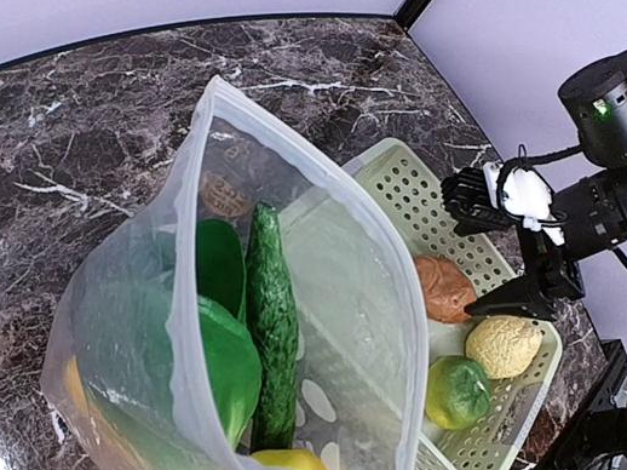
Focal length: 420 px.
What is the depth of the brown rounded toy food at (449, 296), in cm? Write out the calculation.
Actual size ≈ 6.8 cm
Edges: (440, 258), (456, 323)
Size in the image = √((456 - 440)² + (323 - 258)²) = 67 px
Depth = focal length × actual size / size in the image = 420 × 6.8 / 67 = 42.6 cm
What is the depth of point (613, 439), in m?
0.418
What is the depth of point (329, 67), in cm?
52.0
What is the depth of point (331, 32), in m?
0.553
